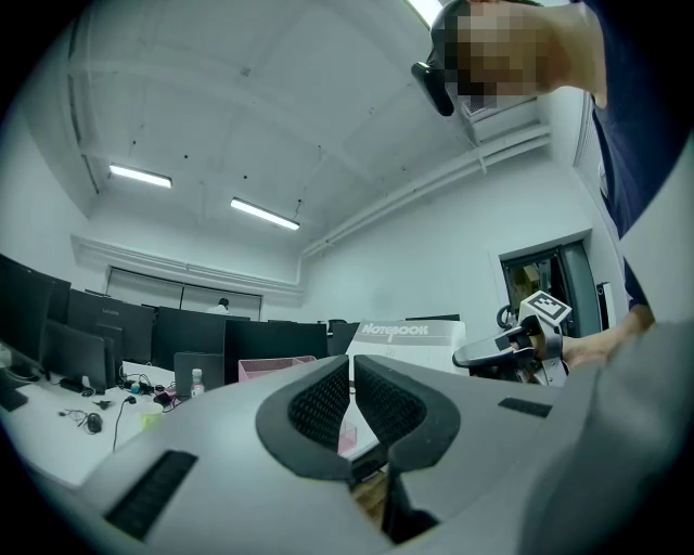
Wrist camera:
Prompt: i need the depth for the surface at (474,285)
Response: about 5.0 ft

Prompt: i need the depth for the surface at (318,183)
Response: about 7.9 ft

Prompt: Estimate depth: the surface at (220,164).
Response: about 5.7 ft

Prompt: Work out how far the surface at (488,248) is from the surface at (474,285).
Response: about 1.5 ft

